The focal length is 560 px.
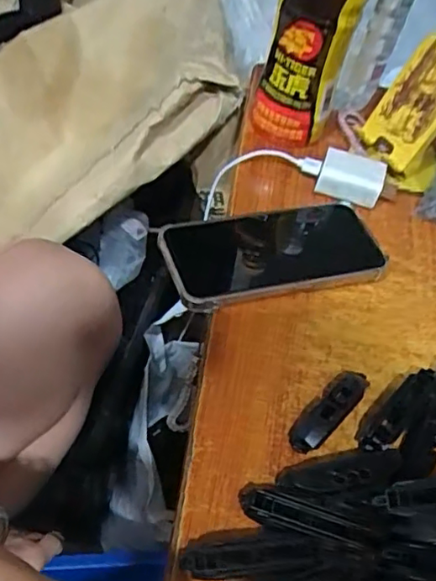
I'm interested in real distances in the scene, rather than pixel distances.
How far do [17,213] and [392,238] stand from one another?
1.577 feet

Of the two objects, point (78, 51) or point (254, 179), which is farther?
point (78, 51)

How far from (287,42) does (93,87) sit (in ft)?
1.266

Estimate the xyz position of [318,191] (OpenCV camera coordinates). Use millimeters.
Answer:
(83, -74, 537)

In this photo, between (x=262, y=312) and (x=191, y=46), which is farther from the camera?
(x=191, y=46)

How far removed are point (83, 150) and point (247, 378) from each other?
51.1 cm

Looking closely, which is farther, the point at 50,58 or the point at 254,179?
the point at 50,58

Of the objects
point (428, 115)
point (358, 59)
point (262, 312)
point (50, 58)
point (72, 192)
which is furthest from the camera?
point (50, 58)

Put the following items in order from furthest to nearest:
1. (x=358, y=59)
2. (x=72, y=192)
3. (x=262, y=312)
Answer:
(x=72, y=192) → (x=358, y=59) → (x=262, y=312)

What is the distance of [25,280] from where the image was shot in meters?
0.375

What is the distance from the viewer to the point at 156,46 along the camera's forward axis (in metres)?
0.786

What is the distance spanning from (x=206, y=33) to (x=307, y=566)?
0.636m

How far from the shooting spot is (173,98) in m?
0.677

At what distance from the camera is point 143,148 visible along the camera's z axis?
69.0 cm

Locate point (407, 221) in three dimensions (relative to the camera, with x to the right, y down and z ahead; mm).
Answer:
(159, -49, 533)

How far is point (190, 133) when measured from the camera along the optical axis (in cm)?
72.3

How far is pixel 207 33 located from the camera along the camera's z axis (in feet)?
2.453

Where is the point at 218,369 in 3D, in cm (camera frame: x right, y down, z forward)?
(-0.1, 5.6, 38.3)

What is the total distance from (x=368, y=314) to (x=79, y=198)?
0.400 metres

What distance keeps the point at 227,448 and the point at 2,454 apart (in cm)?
14.7

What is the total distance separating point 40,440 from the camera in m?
0.374

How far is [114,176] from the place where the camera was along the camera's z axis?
2.294 ft

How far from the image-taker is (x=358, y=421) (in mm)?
377
